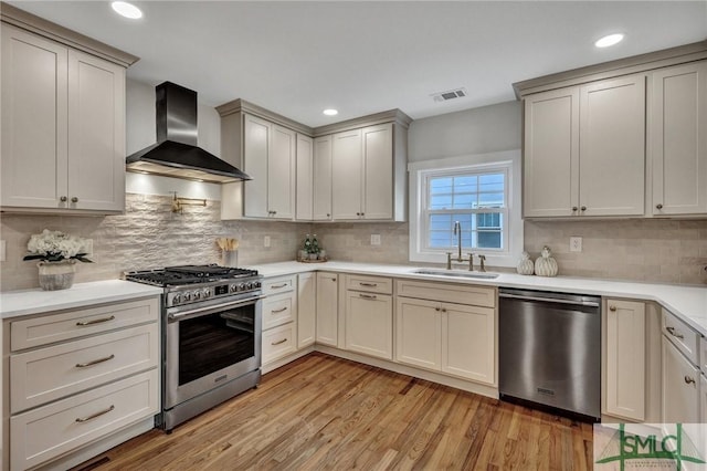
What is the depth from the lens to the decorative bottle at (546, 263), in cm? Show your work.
Edges: (545, 245), (545, 276)
Physical span parallel to the image plane ≈ 26.2 cm
Apparent span = 276 − 245 = 31 px
Focal length ≈ 340 px
Distance from the camera = focal length × physical span / apparent span = 340 × 26.2 / 31 = 287.4 cm
